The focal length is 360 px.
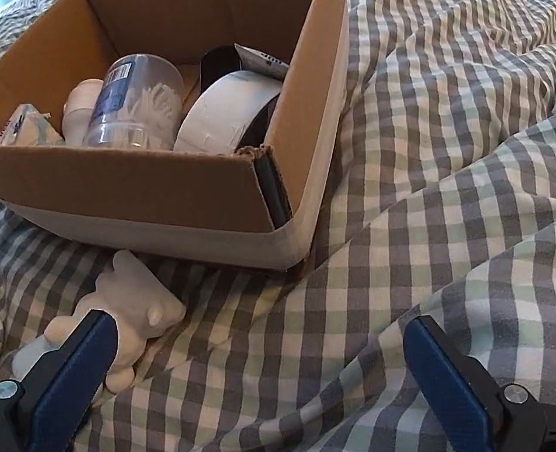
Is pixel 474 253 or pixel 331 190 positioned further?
pixel 331 190

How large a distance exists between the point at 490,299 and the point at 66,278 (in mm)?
226

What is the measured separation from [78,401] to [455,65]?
0.31 meters

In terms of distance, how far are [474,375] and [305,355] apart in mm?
84

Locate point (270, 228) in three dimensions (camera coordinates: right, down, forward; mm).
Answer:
(-3, 1, 128)

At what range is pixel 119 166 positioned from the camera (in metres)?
0.11

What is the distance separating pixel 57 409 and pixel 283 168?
0.300 feet

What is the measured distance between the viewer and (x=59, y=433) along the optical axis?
2.45 inches

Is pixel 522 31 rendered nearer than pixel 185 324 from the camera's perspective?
No

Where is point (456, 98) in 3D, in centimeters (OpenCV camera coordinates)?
(12.7, -8.8, 22.0)

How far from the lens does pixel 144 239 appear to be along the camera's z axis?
161 millimetres

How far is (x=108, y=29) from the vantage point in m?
0.26

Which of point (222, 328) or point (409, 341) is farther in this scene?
point (222, 328)

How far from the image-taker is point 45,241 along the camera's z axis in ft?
0.71

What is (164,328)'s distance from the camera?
6.38 inches

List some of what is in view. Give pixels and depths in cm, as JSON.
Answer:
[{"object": "box", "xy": [146, 184], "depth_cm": 11.5}, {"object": "tissue pack", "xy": [30, 126], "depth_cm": 18.9}, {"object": "cotton swab tub", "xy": [140, 102], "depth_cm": 19.0}, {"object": "checked quilt", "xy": [467, 230], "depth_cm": 15.0}, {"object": "bear figurine", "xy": [140, 295], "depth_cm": 16.1}]

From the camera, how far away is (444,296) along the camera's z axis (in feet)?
0.40

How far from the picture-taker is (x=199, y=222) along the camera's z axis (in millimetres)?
132
